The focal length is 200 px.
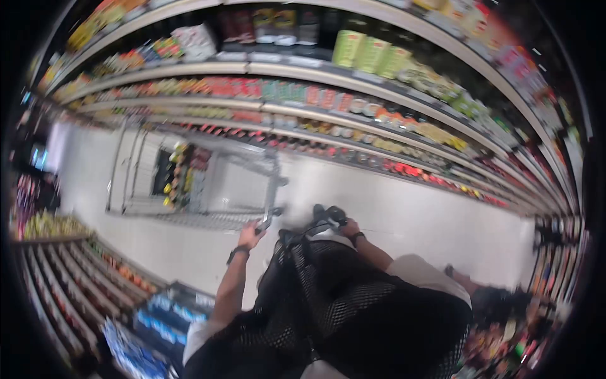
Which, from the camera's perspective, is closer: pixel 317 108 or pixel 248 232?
pixel 248 232

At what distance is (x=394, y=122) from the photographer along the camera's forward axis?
78.0 cm

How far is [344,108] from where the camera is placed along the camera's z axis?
2.516 feet

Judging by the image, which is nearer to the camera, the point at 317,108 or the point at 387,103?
the point at 387,103

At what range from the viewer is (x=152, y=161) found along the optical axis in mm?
789

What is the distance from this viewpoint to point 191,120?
1185mm

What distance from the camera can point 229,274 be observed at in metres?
0.482

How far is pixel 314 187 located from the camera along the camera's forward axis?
5.158 feet

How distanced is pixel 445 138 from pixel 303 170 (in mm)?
1038

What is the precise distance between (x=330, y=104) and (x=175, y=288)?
184.9cm

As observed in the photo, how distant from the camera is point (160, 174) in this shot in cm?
83.8

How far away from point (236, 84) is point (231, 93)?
93mm

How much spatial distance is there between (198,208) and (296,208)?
31.01 inches

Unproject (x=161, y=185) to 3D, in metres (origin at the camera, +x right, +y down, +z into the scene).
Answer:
(-0.741, -0.004, 0.842)

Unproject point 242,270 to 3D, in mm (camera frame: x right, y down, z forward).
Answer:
(-178, 254, 531)

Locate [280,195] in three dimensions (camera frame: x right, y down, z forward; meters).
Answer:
(-0.166, 0.074, 1.576)

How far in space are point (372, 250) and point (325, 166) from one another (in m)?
1.020

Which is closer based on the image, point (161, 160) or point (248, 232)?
point (248, 232)

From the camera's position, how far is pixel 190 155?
0.936 meters

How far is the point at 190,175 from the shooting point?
3.124 feet

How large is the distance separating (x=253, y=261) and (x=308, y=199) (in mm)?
669
